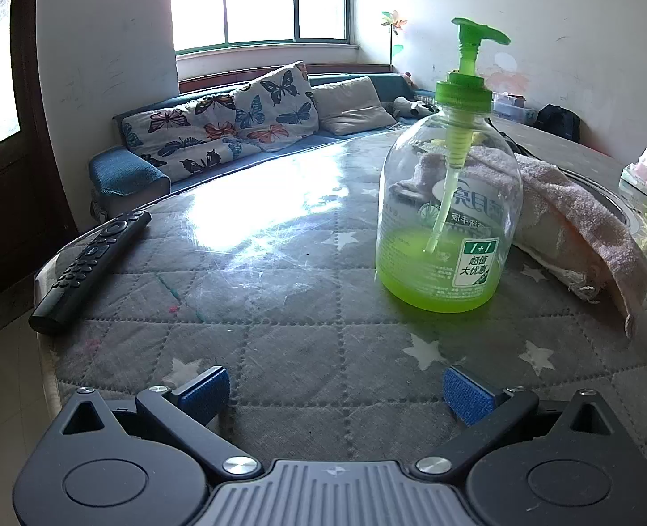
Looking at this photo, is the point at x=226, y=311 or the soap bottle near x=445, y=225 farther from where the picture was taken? The point at x=226, y=311, it's more distant.
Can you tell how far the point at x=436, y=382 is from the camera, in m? Roughly 0.145 metres.
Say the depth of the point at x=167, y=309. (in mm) The depth is 195 millimetres.
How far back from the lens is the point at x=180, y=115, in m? 1.364 metres.
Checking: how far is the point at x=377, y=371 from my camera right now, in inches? Roughly 6.0 inches.
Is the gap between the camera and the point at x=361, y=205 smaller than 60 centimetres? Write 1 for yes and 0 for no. 1
